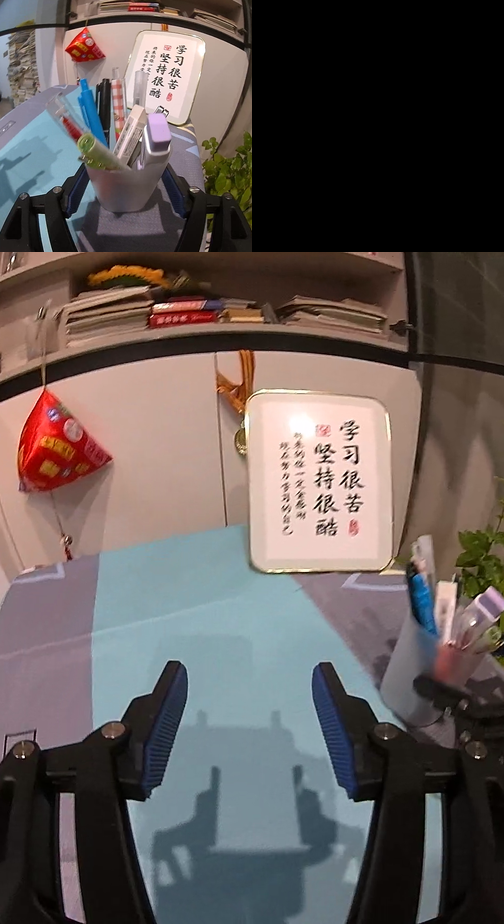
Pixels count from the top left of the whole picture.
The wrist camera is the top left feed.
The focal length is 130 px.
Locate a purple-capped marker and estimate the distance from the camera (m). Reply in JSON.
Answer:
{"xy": [158, 132], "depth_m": 0.066}

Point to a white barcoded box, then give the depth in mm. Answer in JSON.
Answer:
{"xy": [131, 132], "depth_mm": 100}

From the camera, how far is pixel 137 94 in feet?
0.378

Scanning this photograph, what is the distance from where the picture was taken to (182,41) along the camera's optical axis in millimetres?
244

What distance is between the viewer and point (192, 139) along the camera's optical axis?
238 mm

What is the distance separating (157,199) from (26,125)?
0.335m

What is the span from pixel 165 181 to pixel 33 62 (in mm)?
1187

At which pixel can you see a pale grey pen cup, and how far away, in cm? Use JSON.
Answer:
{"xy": [125, 190], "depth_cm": 8.8}

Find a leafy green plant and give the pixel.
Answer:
[250,175]

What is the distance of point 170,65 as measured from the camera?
0.881 ft

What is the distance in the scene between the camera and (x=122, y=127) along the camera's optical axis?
11.4 cm

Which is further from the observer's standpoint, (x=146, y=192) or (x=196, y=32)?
(x=196, y=32)

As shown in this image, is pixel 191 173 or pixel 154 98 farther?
pixel 154 98

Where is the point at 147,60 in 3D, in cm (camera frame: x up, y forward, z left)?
(17.2, 29.4, -5.5)

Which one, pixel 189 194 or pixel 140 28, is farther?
pixel 140 28

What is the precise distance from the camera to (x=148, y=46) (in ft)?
0.948

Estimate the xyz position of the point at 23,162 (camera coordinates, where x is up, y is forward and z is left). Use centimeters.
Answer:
(-6.3, 16.5, 18.3)

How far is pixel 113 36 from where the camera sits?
520mm

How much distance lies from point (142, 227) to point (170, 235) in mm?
35

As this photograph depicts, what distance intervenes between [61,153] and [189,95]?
286 mm

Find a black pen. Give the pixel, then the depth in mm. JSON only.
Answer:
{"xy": [105, 98], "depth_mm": 107}

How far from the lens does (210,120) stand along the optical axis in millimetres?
607

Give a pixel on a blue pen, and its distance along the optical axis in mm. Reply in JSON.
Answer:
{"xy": [88, 106], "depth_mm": 97}
